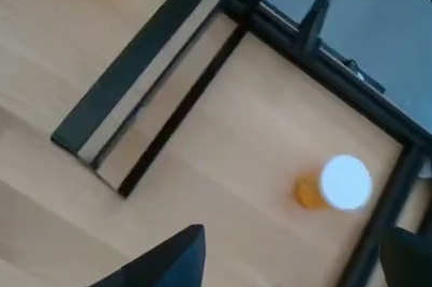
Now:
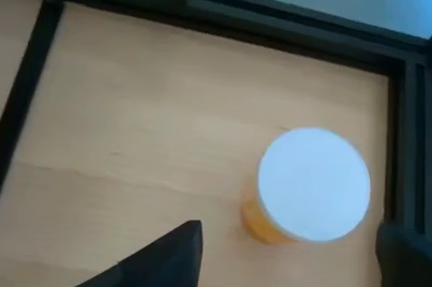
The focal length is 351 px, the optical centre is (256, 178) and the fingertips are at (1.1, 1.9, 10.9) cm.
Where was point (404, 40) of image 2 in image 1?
[419, 131]
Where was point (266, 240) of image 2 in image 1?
[303, 203]
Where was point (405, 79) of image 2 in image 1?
[411, 152]
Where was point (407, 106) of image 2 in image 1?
[405, 167]
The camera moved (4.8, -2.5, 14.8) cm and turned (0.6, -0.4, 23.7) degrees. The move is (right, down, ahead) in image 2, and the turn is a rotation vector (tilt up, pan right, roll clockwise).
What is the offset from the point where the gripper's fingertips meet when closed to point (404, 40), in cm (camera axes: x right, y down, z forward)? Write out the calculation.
Match in image 1: (419, 131)
Lens distortion: small
Without the rotation = (419, 131) rotated by (-0.6, 0.4, -23.7) degrees = (390, 72)
Shift in y = 72 - 40 = 32 px
Pixels from centre = 72 - 178 = -106 px
Depth = (focal length * move down - pixels from centre * move ahead) / shift = (351 * (-2.5) - (-106) * 14.8) / 32 = (-877.5 - (-1568.8)) / 32 = 691.3 / 32 = 21.6 cm
Right of the camera = (x - centre x) * depth / focal length = (404 - 256) * 21.6 / 351 = 9.1 cm
Down from the camera = (y - centre y) * depth / focal length = (40 - 178) * 21.6 / 351 = -8.5 cm
From the fingertips = (right, down, depth) - fingertips = (9.1, -8.5, 21.6) - (1.1, 1.9, 10.9) = (8.0, -10.4, 10.7) cm
Between the fingers? no
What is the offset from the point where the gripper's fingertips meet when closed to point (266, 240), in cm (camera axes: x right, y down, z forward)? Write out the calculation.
Match in image 1: (303, 203)
Lens distortion: small
Without the rotation = (303, 203) rotated by (-0.6, 0.4, -23.7) degrees = (312, 185)
Shift in y = 185 - 240 = -55 px
Pixels from centre = 185 - 178 = 7 px
Depth = (focal length * move down - pixels from centre * move ahead) / shift = (351 * (-2.5) - 7 * 14.8) / (-55) = (-877.5 - 103.6) / (-55) = -981.1 / (-55) = 17.8 cm
Right of the camera = (x - centre x) * depth / focal length = (266 - 256) * 17.8 / 351 = 0.5 cm
Down from the camera = (y - centre y) * depth / focal length = (240 - 178) * 17.8 / 351 = 3.1 cm
From the fingertips = (right, down, depth) - fingertips = (0.5, 3.1, 17.8) - (1.1, 1.9, 10.9) = (-0.6, 1.2, 6.9) cm
Between the fingers? no
